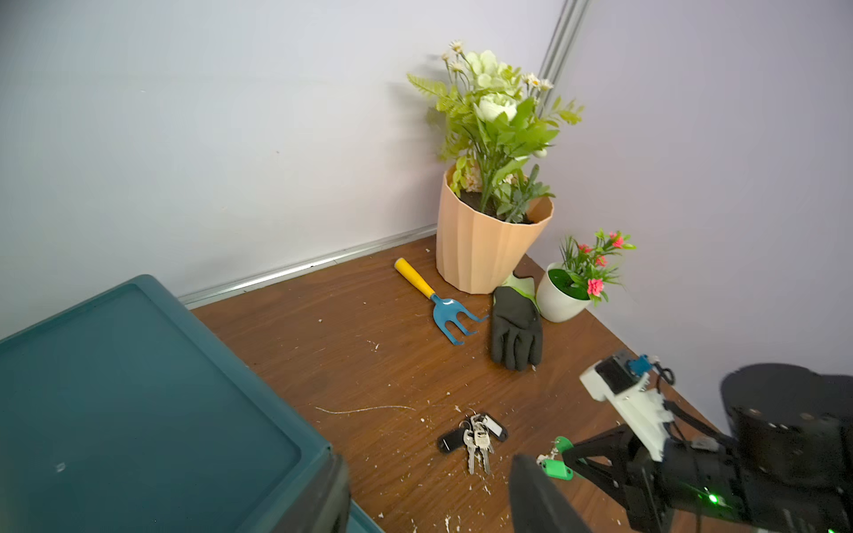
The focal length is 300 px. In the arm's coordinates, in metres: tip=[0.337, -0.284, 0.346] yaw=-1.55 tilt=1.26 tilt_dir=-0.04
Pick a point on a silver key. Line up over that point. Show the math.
Silver key: pixel (469, 435)
Going straight down, the gripper lands: below the picture
Offset right in the picture ≈ 0.124 m
Offset up in the picture ≈ 0.130 m
Picture right, in the arm's axes = (cos(yaw), sin(yaw)) = (cos(-1.55), sin(-1.55)) = (0.021, -1.000)
Picture up, in the arm's axes = (-sin(yaw), cos(yaw)) = (1.000, 0.021)
Move = offset right · picture right + offset up · picture up = 0.124 · (0.021, -1.000) + 0.130 · (1.000, 0.021) = (0.133, -0.121) m
Target = tip + move = (0.337, -0.284) + (0.133, -0.121) = (0.470, -0.405) m
Distance to move = √(0.133² + (-0.121)²) = 0.180 m
Lined up to begin with (within 0.02 m)? 0.180 ≥ 0.02, so no
